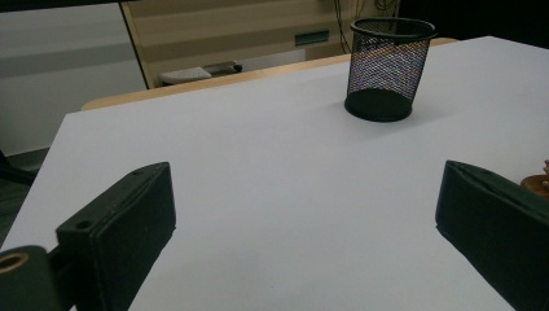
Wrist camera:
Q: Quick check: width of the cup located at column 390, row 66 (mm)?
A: roughly 77 mm
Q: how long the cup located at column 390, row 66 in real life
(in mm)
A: Roughly 126 mm at its longest.
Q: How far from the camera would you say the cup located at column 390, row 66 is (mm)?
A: I'd say 296 mm.
